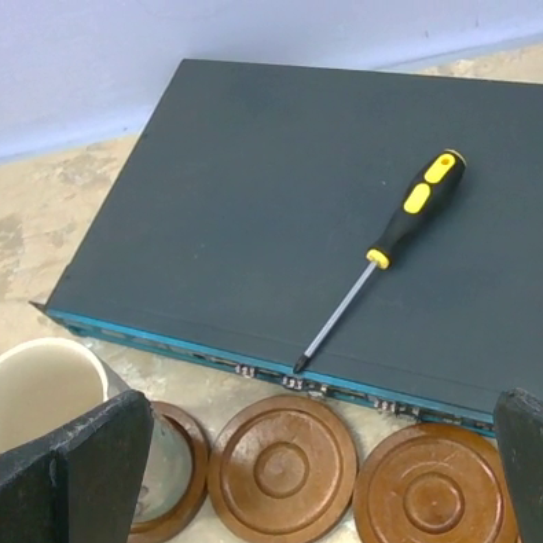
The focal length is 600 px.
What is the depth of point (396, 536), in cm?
39.0
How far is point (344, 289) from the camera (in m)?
0.44
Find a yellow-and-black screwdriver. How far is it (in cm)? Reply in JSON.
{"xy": [432, 186], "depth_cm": 42.7}
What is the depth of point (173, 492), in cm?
41.5
